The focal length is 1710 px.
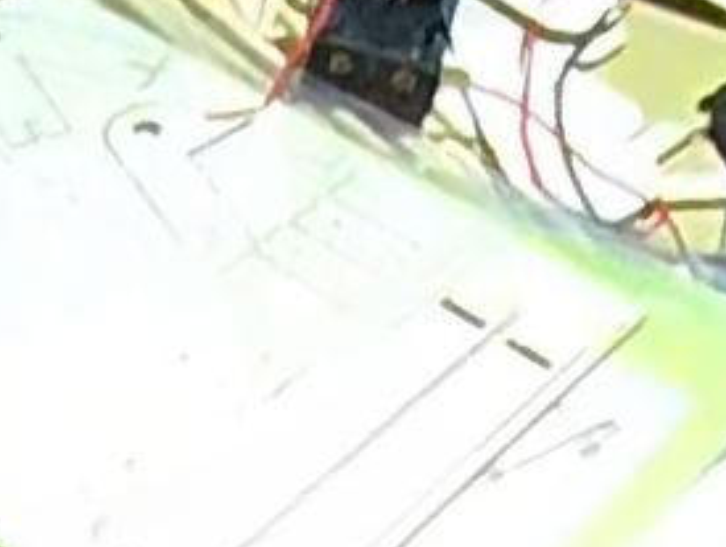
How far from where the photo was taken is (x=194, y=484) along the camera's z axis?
0.306 m

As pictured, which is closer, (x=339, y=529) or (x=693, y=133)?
(x=339, y=529)

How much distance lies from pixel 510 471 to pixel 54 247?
0.107 m

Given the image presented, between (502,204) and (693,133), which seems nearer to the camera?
(502,204)

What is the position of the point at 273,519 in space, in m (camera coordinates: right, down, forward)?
(-0.016, 0.044, 0.304)

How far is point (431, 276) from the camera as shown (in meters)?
0.352

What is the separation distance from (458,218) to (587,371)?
0.168 feet

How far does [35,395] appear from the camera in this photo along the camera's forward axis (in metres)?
0.324

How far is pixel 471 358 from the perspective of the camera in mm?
337

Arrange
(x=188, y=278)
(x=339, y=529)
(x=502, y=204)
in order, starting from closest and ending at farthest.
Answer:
(x=339, y=529) < (x=188, y=278) < (x=502, y=204)

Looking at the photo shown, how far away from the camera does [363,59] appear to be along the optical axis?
402mm

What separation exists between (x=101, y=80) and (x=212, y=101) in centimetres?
2.8

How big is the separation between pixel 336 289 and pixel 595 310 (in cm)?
5.3

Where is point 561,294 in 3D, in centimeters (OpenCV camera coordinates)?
(4.1, 0.4, 35.5)

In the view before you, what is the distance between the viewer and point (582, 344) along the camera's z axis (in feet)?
1.127

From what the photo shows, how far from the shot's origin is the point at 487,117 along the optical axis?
41.5 centimetres

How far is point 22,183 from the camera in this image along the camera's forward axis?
0.371 metres

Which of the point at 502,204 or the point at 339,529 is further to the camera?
the point at 502,204

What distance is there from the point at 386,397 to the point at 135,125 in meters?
0.100

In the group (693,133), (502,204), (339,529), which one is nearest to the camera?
(339,529)

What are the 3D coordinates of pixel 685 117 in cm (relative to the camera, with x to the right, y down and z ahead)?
(8.1, -3.9, 43.4)

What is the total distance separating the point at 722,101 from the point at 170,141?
0.142 metres

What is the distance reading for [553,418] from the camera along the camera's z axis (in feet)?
1.073
